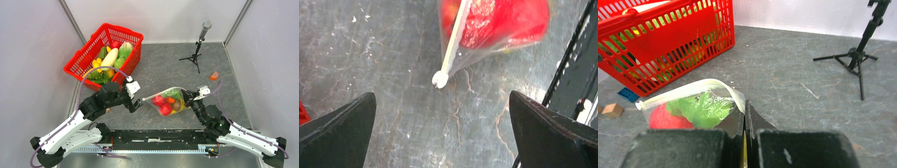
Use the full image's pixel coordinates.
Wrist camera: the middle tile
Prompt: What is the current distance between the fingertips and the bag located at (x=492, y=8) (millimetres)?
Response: Around 118 mm.

